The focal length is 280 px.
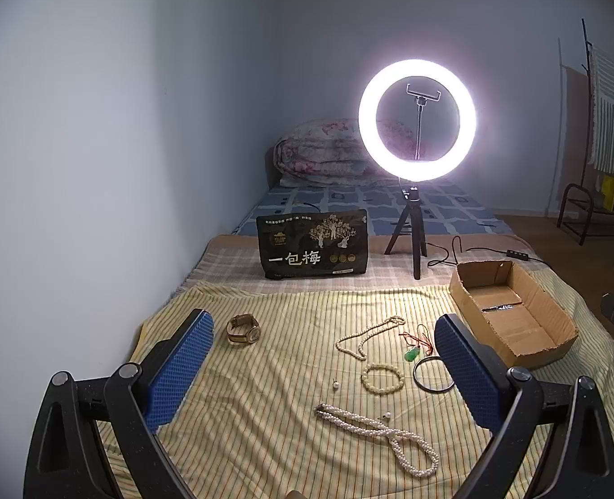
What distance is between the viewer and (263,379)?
37.6 centimetres

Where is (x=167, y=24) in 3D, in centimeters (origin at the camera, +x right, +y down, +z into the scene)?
(-32.7, -50.0, 40.8)

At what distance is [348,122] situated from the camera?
1249mm

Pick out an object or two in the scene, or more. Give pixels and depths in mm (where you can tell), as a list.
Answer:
- green pendant (412,354): 393 mm
- striped cloth (275,357): 415 mm
- long bead strand (365,334)
- bead bracelet (383,378)
- twisted pearl necklace (389,433)
- gold watch (242,330): 467 mm

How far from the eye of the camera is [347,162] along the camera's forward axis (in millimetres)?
1281

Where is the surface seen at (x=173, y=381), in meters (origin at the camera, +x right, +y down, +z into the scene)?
(-0.045, 0.045, 0.078)

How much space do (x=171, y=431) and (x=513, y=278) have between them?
69.4cm

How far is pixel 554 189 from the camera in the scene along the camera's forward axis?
1.57 meters

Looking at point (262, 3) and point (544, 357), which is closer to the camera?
point (544, 357)

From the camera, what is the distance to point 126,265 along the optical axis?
42.3 cm

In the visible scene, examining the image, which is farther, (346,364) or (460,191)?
(460,191)

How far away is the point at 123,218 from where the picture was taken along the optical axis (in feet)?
1.36

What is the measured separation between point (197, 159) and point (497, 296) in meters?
0.79

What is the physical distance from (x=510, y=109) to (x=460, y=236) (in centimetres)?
150.9

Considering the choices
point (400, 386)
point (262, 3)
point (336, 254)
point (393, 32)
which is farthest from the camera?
point (393, 32)

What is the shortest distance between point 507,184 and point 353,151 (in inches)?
54.01

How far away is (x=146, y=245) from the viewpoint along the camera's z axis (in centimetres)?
48.3

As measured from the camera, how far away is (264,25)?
1.06 meters
